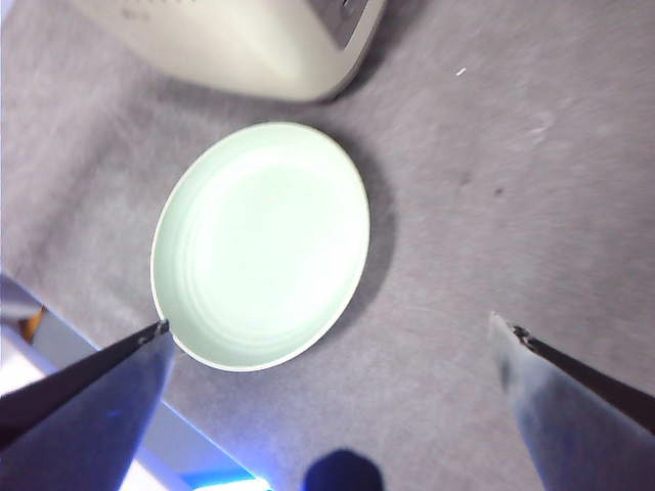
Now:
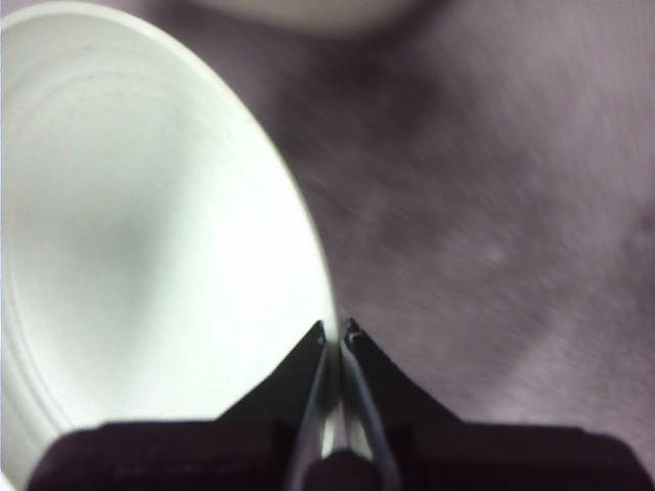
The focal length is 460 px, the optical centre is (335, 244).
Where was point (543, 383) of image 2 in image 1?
[422, 274]
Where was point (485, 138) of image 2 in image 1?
[383, 146]
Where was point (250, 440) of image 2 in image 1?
on the gripper
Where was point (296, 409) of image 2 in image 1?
on the gripper
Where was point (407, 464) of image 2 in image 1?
on the gripper
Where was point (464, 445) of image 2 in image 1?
on the gripper
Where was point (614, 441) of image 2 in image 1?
on the gripper
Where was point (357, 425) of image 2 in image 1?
on the gripper
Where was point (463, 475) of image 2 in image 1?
on the gripper
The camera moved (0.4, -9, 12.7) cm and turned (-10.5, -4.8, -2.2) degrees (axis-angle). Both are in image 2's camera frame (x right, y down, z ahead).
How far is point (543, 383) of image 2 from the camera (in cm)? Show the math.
In image 1: (422, 274)
Lens distortion: small
Without the rotation = (422, 274) rotated by (10.5, 4.8, 2.2) degrees = (464, 193)
Shift in y = 193 − 383 = -190 px
Pixels from centre = 193 − 244 = -51 px
Depth = (focal length × move down − pixels from centre × move ahead) ÷ shift = (460 × (-9) − (-51) × 12.7) ÷ (-190) = (-4140 − (-647.7)) ÷ (-190) = -3492.3 ÷ (-190) = 18.4 cm
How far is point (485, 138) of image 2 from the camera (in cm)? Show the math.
In image 1: (383, 146)
Lens distortion: small
Without the rotation = (383, 146) rotated by (10.5, 4.8, 2.2) degrees = (432, 54)
Shift in y = 54 − 138 = -84 px
Pixels from centre = 54 − 244 = -190 px
Depth = (focal length × move down − pixels from centre × move ahead) ÷ shift = (460 × (-9) − (-190) × 12.7) ÷ (-84) = (-4140 − (-2413)) ÷ (-84) = -1727 ÷ (-84) = 20.6 cm
